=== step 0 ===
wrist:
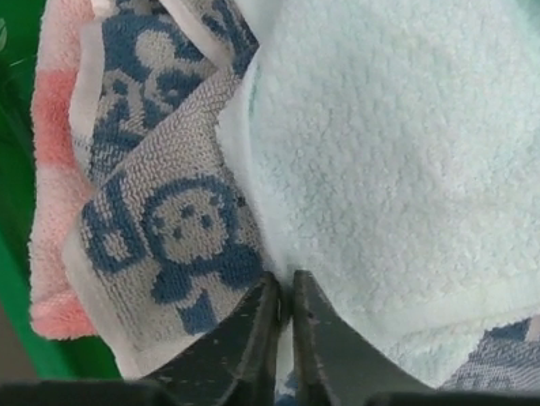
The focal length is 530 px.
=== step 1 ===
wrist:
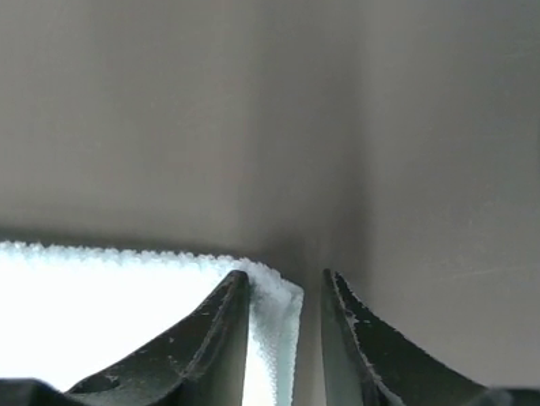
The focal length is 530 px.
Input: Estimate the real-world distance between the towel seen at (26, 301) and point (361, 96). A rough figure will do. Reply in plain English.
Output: 0.11 m
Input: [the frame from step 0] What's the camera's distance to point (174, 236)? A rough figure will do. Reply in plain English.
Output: Around 0.14 m.
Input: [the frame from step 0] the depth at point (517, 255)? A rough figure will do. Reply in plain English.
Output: The camera is 0.14 m from point (517, 255).
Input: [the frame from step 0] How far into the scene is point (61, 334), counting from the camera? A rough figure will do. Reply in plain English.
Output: About 0.17 m from the camera.
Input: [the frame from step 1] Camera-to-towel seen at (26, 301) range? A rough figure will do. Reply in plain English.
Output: I'd say 0.16 m.
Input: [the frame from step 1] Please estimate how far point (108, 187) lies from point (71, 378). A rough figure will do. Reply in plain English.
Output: My estimate is 0.06 m.
